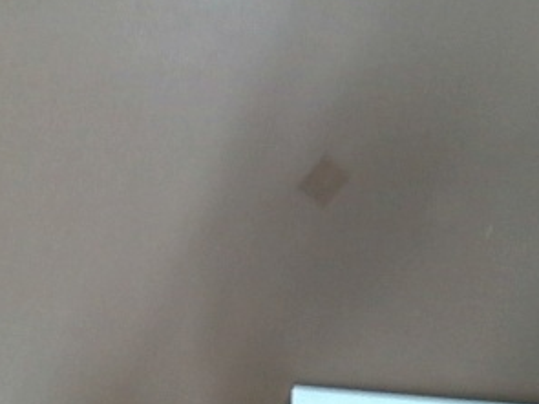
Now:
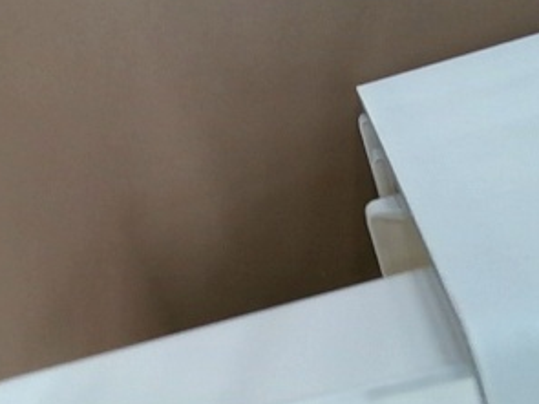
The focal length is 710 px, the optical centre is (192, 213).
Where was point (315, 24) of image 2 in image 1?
[280, 330]
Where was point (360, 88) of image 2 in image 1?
[296, 391]
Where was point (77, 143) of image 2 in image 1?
[61, 346]
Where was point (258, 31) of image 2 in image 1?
[235, 319]
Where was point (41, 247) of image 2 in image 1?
out of view
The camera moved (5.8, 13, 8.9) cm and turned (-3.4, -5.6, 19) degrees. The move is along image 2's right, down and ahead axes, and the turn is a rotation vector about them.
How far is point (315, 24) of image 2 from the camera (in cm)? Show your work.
In image 1: (280, 330)
Lens distortion: small
Corrected for the turn = (280, 330) rotated by (3.4, 5.6, -19) degrees = (377, 243)
Disparity in y = 243 - 24 = 219 px
Pixels from centre = 243 - 213 = 30 px
Depth = (focal length × move down - pixels from centre × move ahead) / disparity = (710 × 13 - 30 × 8.9) / 219 = (9230 - 267) / 219 = 8963 / 219 = 40.9 cm
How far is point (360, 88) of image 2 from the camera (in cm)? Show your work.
In image 1: (296, 391)
Lens distortion: small
Corrected for the turn = (296, 391) rotated by (3.4, 5.6, -19) degrees = (412, 296)
Disparity in y = 296 - 88 = 208 px
Pixels from centre = 296 - 213 = 83 px
Depth = (focal length × move down - pixels from centre × move ahead) / disparity = (710 × 13 - 83 × 8.9) / 208 = (9230 - 738.7) / 208 = 8491.3 / 208 = 40.8 cm
